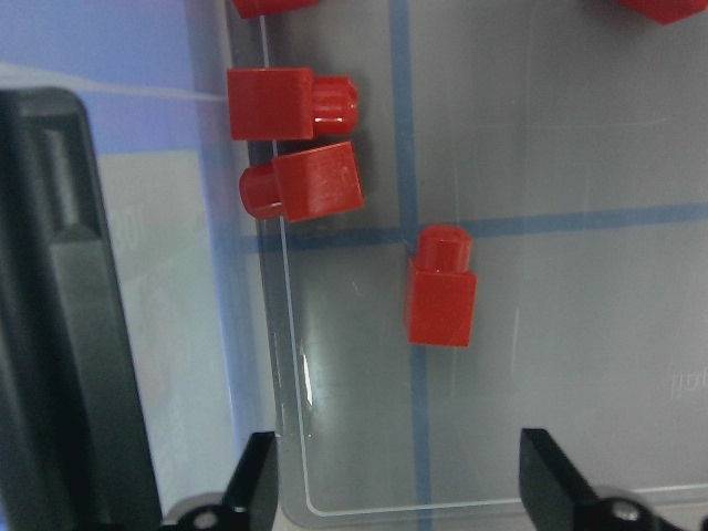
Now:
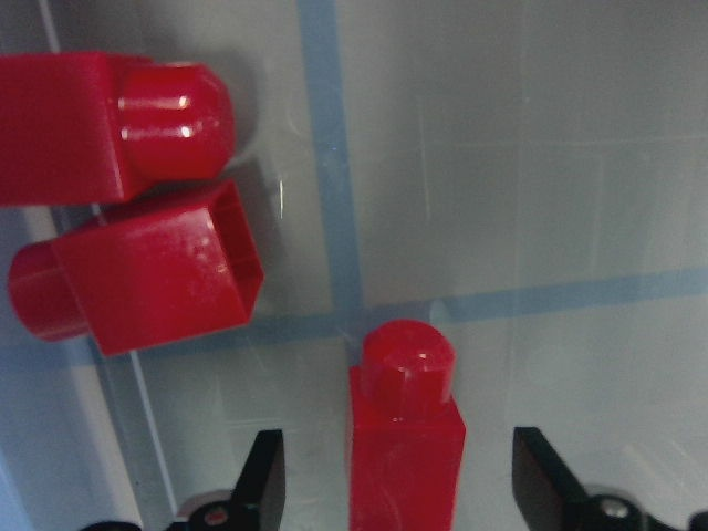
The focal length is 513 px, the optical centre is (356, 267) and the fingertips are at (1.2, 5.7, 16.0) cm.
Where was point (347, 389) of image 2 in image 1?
[406, 272]
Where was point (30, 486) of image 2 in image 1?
[230, 314]
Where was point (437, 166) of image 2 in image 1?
[463, 138]
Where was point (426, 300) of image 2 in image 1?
[455, 221]
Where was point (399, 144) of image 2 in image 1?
[442, 124]
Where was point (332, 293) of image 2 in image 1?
[400, 214]
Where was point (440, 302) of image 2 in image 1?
[463, 223]
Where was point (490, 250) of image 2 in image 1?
[494, 192]
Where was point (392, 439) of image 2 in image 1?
[435, 281]
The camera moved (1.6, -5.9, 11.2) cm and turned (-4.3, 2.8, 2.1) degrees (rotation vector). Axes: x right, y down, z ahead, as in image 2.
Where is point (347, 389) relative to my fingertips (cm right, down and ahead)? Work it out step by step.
Match in image 1: (406, 272)
Lens distortion: small
Corrected for the turn = (406, 272) rotated by (4.3, -2.8, -2.1) degrees = (380, 232)
Parallax in y = 232 − 389 = -157 px
Pixels from centre = 232 − 267 = -35 px
Depth = (focal length × move down − pixels from centre × move ahead) ÷ parallax = (513 × (-5.9) − (-35) × 11.2) ÷ (-157) = (-3026.7 − (-392)) ÷ (-157) = -2634.7 ÷ (-157) = 16.8 cm
Right of the camera = (x − centre x) × depth ÷ focal length = (347 − 356) × 16.8 ÷ 513 = -0.3 cm
Down from the camera = (y − centre y) × depth ÷ focal length = (389 − 267) × 16.8 ÷ 513 = 4.0 cm
Offset = (right, down, depth) − fingertips = (-0.3, 4.0, 16.8) − (1.2, 5.7, 16.0) = (-1.5, -1.7, 0.8) cm
Between the fingers? maybe
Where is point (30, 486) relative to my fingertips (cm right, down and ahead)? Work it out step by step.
Match in image 1: (230, 314)
Lens distortion: small
Corrected for the turn = (230, 314) rotated by (4.3, -2.8, -2.1) degrees = (205, 281)
Parallax in y = 281 − 486 = -205 px
Pixels from centre = 281 − 267 = 14 px
Depth = (focal length × move down − pixels from centre × move ahead) ÷ parallax = (513 × (-5.9) − 14 × 11.2) ÷ (-205) = (-3026.7 − 156.8) ÷ (-205) = -3183.5 ÷ (-205) = 15.5 cm
Right of the camera = (x − centre x) × depth ÷ focal length = (30 − 356) × 15.5 ÷ 513 = -9.8 cm
Down from the camera = (y − centre y) × depth ÷ focal length = (486 − 267) × 15.5 ÷ 513 = 6.6 cm
Offset = (right, down, depth) − fingertips = (-9.8, 6.6, 15.5) − (1.2, 5.7, 16.0) = (-11.0, 0.9, -0.5) cm
Between the fingers? no
